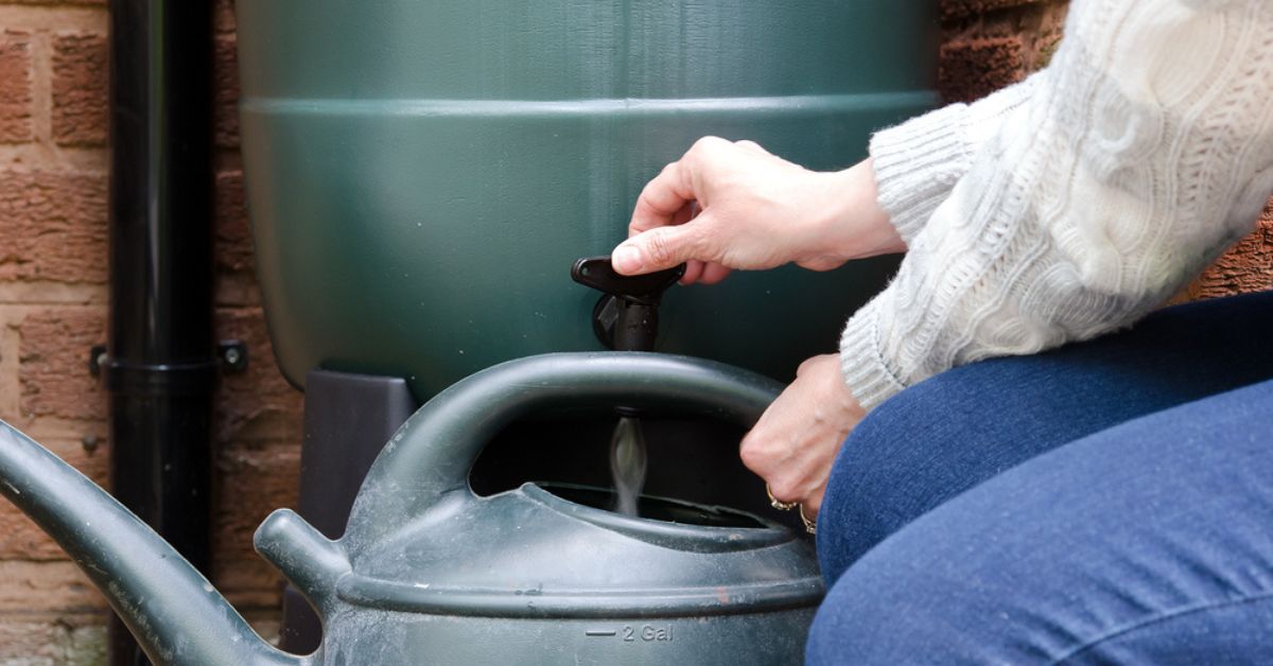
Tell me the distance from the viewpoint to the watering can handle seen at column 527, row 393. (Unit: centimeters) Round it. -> 121 cm
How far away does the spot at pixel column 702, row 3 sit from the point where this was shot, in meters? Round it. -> 1.32 m
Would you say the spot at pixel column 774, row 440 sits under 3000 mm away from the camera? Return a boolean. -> True
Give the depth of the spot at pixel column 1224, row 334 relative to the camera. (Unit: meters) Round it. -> 1.12 m
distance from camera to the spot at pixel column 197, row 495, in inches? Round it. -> 70 in
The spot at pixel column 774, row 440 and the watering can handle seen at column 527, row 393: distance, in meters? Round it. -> 0.15 m
